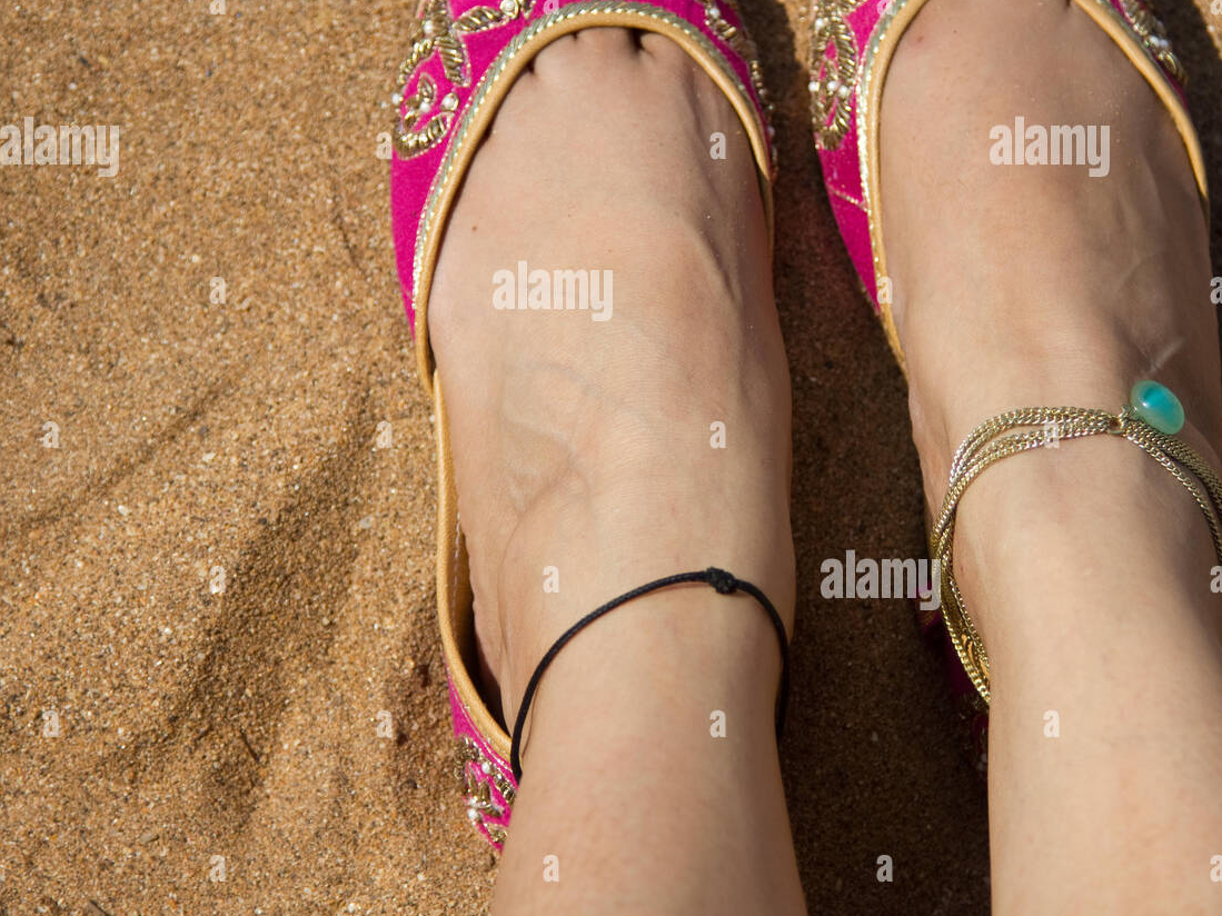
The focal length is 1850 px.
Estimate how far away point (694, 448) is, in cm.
39.9
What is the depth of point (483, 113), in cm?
44.3
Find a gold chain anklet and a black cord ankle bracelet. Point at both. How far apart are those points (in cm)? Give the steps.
Gold chain anklet: pixel (1078, 422), depth ≈ 38.6 cm
Black cord ankle bracelet: pixel (648, 588), depth ≈ 37.4 cm
Offset in the image plane ≈ 9.6 cm
Depth offset = 38.6 - 37.4 = 1.2 cm
Distance = sqrt(offset in the image plane^2 + depth offset^2) = sqrt(9.6^2 + 1.2^2) = 9.7 cm
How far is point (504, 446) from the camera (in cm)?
42.0
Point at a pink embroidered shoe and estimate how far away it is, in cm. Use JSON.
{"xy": [464, 69], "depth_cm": 44.5}
